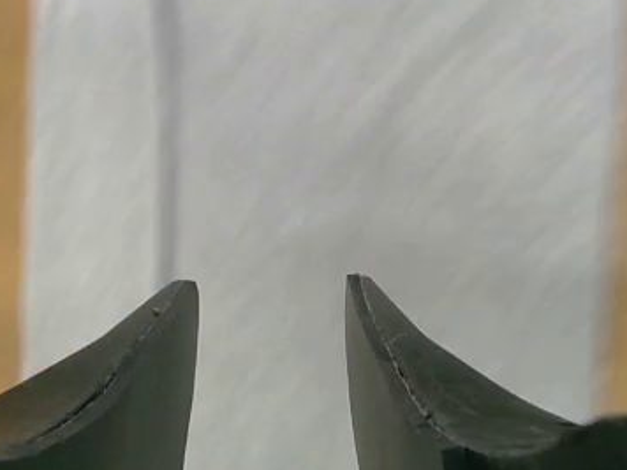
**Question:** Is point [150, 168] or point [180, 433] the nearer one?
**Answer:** point [180, 433]

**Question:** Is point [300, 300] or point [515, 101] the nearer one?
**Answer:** point [515, 101]

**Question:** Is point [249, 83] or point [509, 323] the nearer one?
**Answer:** point [509, 323]

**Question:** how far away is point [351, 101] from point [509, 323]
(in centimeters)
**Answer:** 12

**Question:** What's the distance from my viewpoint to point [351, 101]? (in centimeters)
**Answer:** 32

